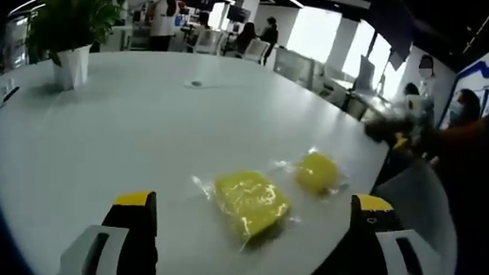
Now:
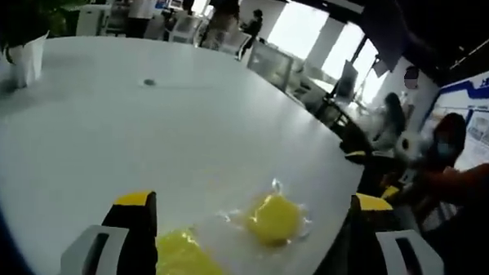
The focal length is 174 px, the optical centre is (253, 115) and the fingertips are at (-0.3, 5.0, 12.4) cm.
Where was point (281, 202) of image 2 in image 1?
[323, 156]
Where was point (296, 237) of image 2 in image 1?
[337, 186]
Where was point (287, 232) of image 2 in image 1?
[330, 182]
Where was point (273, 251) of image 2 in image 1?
[321, 198]
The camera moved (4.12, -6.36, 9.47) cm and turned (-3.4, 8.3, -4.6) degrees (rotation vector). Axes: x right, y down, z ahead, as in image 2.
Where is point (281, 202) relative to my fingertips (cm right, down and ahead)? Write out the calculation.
In image 1: (323, 156)
Lens distortion: too large to triangulate
Estimated depth ≈ 24.2 cm
Right of the camera ≈ 4.2 cm
Down from the camera ≈ 13.6 cm
Offset = (right, down, depth) - fingertips = (4.2, 13.6, 24.2) - (-0.3, 5.0, 12.4) = (4.5, 8.6, 11.8) cm
Would the fingertips close on that exact spot? no
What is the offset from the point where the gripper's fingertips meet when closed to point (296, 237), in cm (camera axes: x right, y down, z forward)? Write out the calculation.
In image 1: (337, 186)
Lens distortion: too large to triangulate
Estimated depth ≈ 23.6 cm
Right of the camera ≈ 7.3 cm
Down from the camera ≈ 20.8 cm
Offset = (right, down, depth) - fingertips = (7.3, 20.8, 23.6) - (-0.3, 5.0, 12.4) = (7.6, 15.8, 11.2) cm
Would the fingertips close on that exact spot? no
